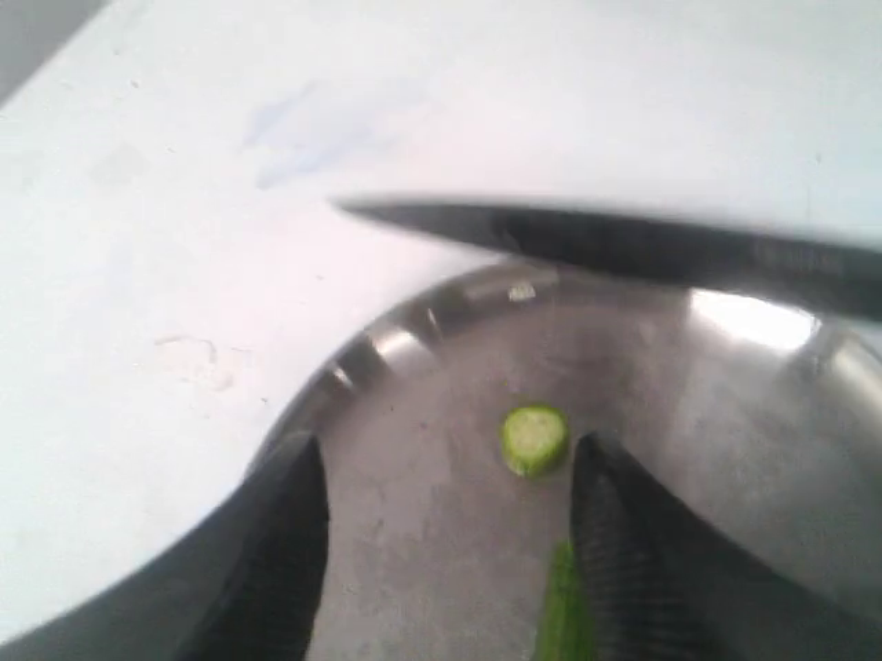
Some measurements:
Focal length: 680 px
Query: The knife blade seen at column 620, row 244 or the small cut slice seen at column 531, row 438, farther from camera?
Result: the knife blade
Query: What gripper opening do I need for the small cut slice seen at column 531, row 438 in millimeters? Roughly is fine.
Result: approximately 24 mm
